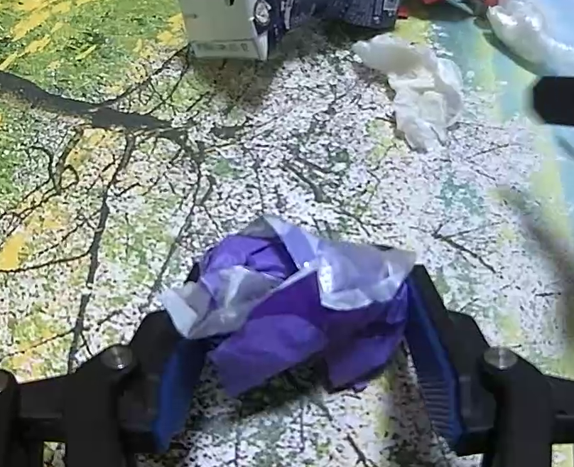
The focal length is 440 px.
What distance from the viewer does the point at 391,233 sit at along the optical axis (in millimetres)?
154

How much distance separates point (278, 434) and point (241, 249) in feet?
0.174

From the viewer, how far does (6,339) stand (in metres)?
0.114

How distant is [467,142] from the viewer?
187mm

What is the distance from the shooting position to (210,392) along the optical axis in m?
0.117

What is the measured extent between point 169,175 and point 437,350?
11.5 centimetres

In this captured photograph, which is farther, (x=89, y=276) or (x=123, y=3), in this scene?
(x=123, y=3)

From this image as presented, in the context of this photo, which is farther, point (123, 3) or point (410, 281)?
point (123, 3)

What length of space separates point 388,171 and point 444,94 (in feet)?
0.177

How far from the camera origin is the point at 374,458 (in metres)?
0.110

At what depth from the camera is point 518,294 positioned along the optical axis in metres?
0.144

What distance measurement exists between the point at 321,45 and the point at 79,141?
0.135m

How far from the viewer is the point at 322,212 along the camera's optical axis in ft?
0.513

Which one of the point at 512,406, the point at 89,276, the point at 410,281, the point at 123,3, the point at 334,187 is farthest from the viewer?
the point at 123,3

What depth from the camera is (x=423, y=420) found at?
0.117 m

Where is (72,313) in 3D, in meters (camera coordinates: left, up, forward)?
(0.067, -0.027, 0.124)

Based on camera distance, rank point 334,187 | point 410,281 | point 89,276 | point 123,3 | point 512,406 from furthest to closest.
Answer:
1. point 123,3
2. point 334,187
3. point 89,276
4. point 410,281
5. point 512,406

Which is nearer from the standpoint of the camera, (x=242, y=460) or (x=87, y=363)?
(x=87, y=363)

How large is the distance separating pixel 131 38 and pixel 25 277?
0.143 m

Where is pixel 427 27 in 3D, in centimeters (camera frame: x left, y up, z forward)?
(-9.0, 13.0, 24.7)

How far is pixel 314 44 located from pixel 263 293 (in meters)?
0.170

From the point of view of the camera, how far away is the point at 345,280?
0.101 m

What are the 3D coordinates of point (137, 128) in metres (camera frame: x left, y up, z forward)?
(0.062, 0.042, 0.170)
